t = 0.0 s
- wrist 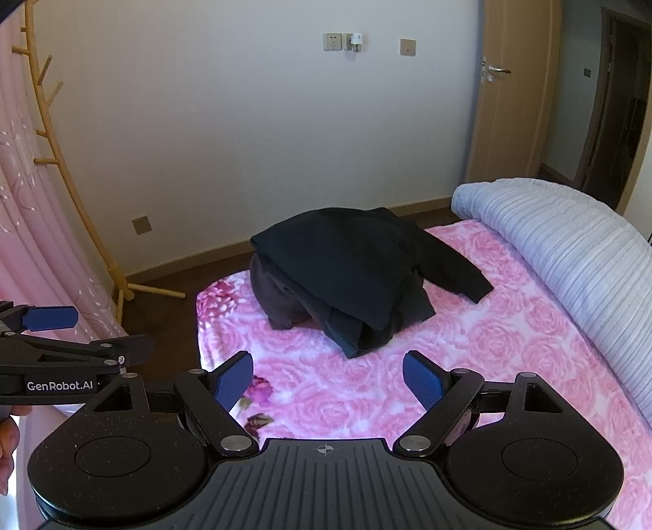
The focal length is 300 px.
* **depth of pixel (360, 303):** 48.2 cm
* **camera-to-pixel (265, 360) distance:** 51.1 cm
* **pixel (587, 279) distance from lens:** 47.9 cm
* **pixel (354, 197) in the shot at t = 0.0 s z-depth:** 136.6 cm
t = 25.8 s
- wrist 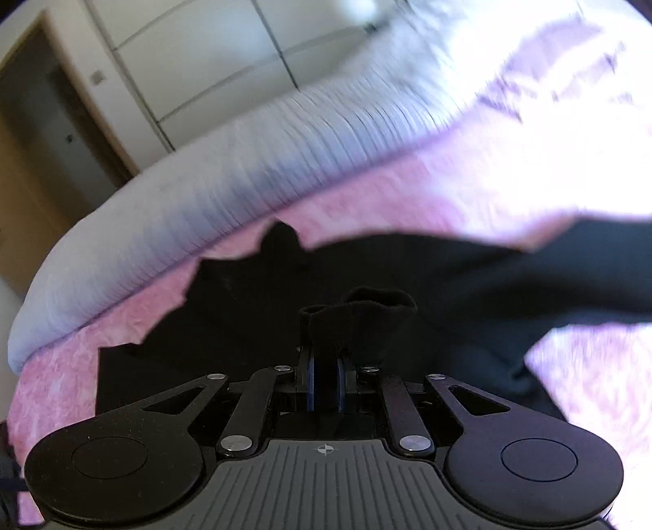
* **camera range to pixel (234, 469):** 4.8 cm
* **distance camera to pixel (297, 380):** 9.7 cm
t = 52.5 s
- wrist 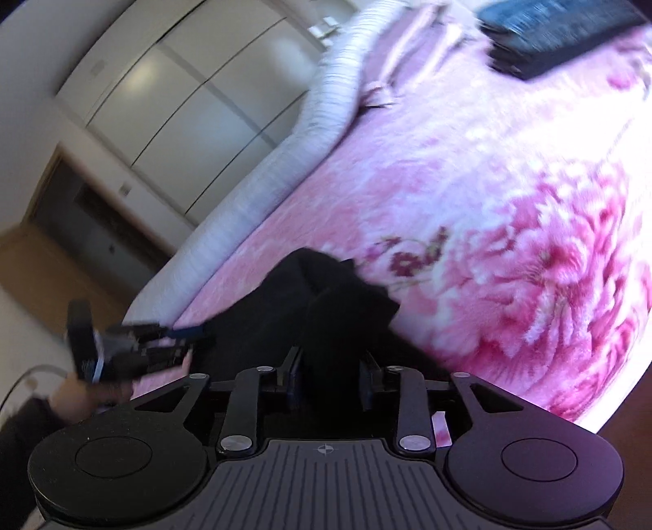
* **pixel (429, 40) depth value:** 59.6 cm
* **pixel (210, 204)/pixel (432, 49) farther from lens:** pixel (210, 204)
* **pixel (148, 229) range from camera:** 189.9 cm
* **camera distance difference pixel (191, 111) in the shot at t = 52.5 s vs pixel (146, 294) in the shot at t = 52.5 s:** 70.5 cm
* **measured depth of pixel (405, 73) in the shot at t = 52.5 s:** 63.5 cm
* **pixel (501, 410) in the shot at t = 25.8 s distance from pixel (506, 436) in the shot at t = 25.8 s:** 1.5 cm
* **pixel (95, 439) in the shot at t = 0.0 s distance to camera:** 4.6 cm
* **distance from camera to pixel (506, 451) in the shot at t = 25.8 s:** 4.9 cm
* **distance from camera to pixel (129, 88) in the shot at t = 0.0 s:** 72.5 cm
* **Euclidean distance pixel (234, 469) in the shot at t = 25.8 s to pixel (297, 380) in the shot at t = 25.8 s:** 4.9 cm
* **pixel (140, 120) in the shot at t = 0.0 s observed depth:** 82.1 cm
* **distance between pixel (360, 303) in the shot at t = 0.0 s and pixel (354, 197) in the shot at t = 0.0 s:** 98.5 cm
